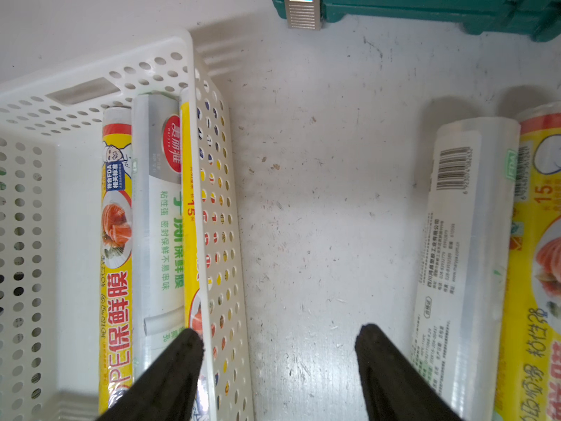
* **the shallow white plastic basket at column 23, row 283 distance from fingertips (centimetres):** 31.2
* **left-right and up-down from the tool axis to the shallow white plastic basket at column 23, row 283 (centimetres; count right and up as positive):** -26.9, -9.2
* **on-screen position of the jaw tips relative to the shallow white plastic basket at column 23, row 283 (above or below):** below
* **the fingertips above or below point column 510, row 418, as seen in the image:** above
